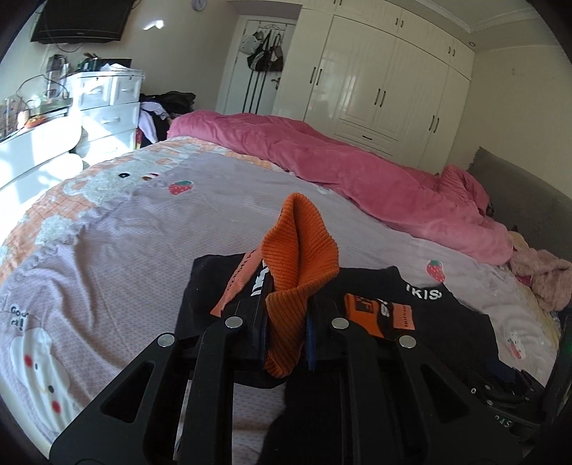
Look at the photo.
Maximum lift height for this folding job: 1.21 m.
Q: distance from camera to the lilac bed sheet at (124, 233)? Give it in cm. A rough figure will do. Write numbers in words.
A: twenty-seven centimetres
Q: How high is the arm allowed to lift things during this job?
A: The arm may lift things up to 1.21 m.
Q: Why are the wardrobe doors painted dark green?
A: They aren't green; they're white.
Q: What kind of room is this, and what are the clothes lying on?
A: It's a bedroom, and the clothes are lying on a bed with a pale patterned sheet.
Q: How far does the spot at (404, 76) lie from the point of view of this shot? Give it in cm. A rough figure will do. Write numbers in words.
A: one hundred ninety centimetres
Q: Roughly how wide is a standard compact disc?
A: A standard compact disc is about 12 centimetres across.
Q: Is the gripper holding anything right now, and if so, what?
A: A bunched-up piece of orange fabric
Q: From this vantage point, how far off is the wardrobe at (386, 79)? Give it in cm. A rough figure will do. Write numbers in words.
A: one hundred ninety-seven centimetres
